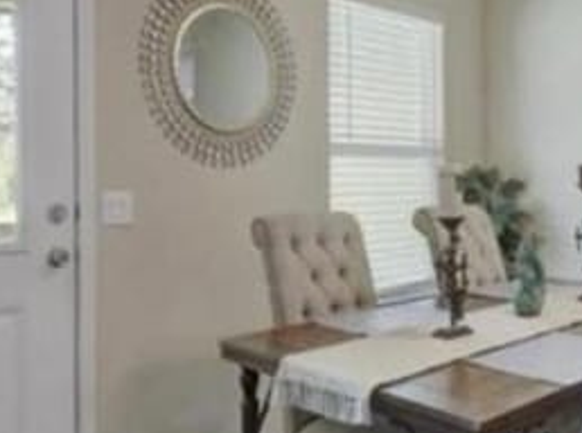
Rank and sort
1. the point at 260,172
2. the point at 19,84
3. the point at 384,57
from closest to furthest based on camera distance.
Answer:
the point at 19,84 < the point at 260,172 < the point at 384,57

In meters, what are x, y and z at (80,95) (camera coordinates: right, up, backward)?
(-0.70, 0.41, -2.66)

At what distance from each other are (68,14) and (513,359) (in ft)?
5.87

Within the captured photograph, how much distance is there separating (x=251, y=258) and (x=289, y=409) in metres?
1.09

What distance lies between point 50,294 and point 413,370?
1347 mm

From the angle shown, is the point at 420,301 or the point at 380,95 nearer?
the point at 420,301

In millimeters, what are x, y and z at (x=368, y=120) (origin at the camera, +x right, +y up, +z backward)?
(381, 464, -3704)

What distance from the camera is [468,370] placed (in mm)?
1825

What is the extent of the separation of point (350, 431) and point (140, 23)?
160 cm

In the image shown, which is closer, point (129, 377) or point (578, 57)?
point (129, 377)

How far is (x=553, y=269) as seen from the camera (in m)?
3.90

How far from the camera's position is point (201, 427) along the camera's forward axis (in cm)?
307

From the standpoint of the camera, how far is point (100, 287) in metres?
2.75

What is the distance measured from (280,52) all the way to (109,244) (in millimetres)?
1079

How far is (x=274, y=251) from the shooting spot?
243 centimetres

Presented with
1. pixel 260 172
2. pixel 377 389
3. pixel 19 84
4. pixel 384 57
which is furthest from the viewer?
pixel 384 57

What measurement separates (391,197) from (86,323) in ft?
5.58

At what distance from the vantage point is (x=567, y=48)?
375 centimetres

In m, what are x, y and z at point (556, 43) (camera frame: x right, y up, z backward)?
(1.35, 0.88, -3.81)

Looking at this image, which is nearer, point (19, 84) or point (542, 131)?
point (19, 84)

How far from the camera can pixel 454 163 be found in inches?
160

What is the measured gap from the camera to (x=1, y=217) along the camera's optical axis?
8.30ft

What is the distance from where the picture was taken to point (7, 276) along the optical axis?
2.54 m
